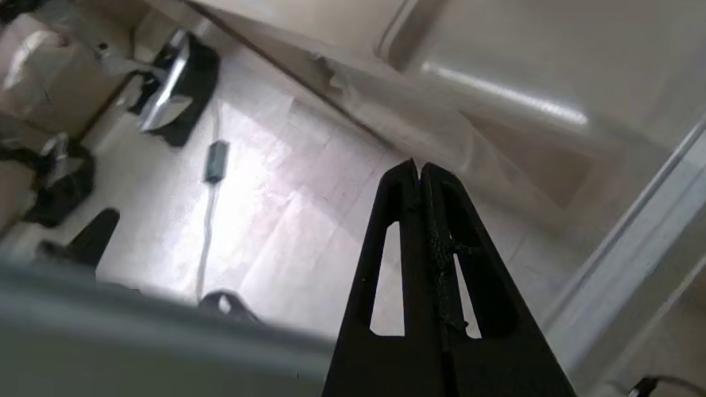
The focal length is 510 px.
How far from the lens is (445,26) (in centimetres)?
57.2

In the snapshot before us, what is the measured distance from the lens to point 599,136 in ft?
1.33

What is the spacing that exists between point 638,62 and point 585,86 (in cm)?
4.2

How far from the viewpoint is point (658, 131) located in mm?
373

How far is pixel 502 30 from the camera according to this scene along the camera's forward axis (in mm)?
512

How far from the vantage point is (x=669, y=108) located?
1.227 feet

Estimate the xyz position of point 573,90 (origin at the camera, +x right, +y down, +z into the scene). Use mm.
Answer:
(188, -92, 434)

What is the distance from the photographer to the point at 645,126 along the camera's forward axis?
0.38 m

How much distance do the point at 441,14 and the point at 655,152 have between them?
0.990 feet

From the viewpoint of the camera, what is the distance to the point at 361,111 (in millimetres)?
1344

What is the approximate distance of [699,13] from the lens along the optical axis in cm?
38.0

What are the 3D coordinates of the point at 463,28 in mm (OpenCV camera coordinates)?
(119, -182, 551)

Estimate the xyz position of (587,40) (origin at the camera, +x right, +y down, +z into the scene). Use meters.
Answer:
(0.204, -0.137, 0.441)

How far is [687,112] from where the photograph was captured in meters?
0.36
